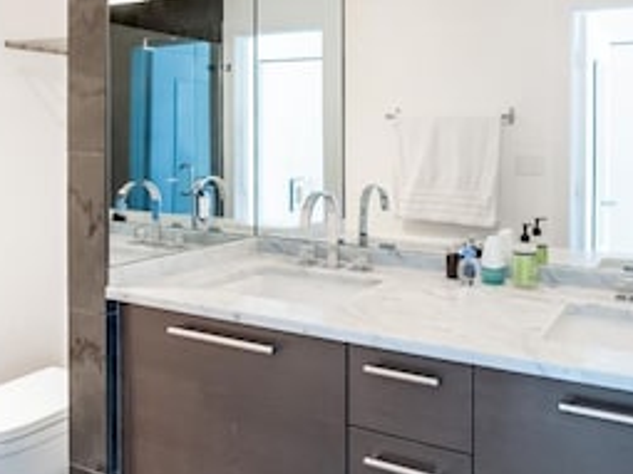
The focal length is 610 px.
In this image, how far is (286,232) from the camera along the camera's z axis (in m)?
2.40

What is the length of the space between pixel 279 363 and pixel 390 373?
0.31 metres

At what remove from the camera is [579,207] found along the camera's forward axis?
1.91 metres

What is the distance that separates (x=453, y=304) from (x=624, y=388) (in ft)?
1.93

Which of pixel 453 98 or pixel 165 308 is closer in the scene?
pixel 165 308

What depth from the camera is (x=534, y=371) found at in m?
1.22

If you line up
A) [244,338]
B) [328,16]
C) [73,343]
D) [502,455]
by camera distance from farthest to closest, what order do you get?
[328,16] > [73,343] > [244,338] > [502,455]

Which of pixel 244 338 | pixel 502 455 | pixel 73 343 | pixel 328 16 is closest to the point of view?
pixel 502 455

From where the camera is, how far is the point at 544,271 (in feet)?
5.96

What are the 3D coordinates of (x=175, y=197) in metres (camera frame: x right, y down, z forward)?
(-0.45, -0.16, 2.13)

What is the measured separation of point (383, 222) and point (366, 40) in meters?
0.70

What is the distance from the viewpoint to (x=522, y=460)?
1.27m

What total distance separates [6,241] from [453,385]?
6.59 feet

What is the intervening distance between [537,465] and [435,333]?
1.07 feet

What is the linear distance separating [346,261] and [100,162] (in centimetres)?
87

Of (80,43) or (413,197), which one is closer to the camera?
(80,43)

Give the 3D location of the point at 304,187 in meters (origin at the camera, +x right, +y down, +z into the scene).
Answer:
(-0.03, -0.21, 2.41)

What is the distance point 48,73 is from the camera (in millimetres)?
2638

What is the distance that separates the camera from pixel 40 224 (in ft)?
9.04

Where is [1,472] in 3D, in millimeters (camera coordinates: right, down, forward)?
(-895, 656, 2105)

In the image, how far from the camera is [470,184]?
2095 mm

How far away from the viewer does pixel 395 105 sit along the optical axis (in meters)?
2.22

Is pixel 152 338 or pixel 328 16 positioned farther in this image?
pixel 328 16
